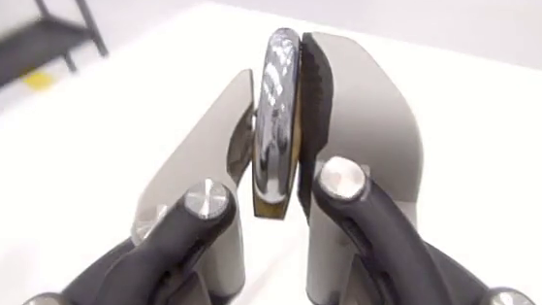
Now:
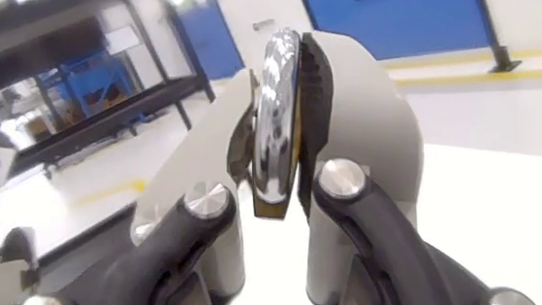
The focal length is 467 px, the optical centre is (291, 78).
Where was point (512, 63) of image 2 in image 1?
out of view
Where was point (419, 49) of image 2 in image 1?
out of view
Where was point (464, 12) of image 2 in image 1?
out of view
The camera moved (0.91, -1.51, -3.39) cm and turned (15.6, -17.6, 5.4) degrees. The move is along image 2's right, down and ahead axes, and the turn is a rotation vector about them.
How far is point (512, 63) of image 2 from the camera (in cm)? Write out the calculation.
Same point in image 1: out of view, so can't triangulate
Depth by eye: about 244.3 cm
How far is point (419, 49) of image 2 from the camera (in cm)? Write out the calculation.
Same point in image 1: out of view, so can't triangulate
Depth by eye: about 292.2 cm
